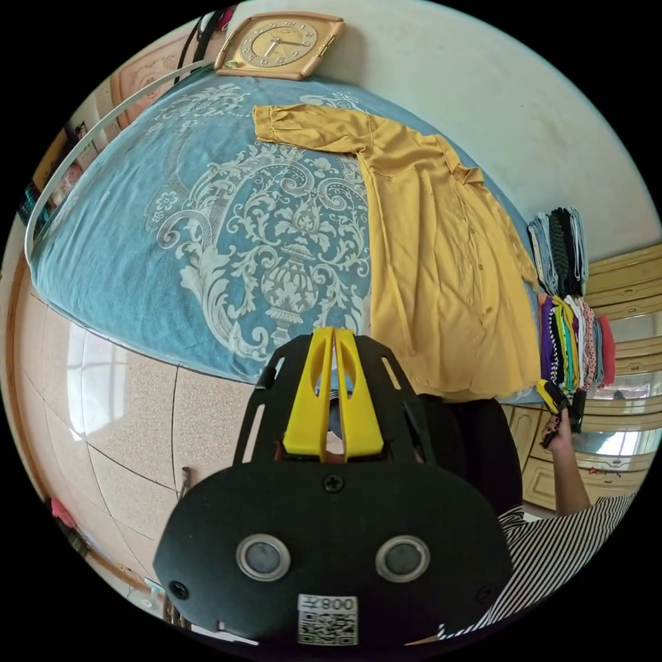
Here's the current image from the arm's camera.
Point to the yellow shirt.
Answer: x=442, y=261
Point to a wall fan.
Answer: I can't tell, because I don't see any wall fan.
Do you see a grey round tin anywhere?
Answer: No
